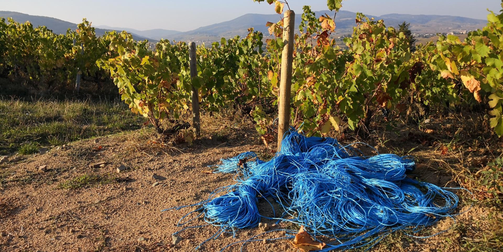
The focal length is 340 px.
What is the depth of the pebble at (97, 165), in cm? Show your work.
Endpoints: (90, 167), (107, 162)
True size ≈ 21.1 cm
Apparent size = sqrt((107 - 90)^2 + (167 - 162)^2) = 18 px
Distance = focal length * true size / apparent size = 340 * 21.1 / 18 = 398.6 cm
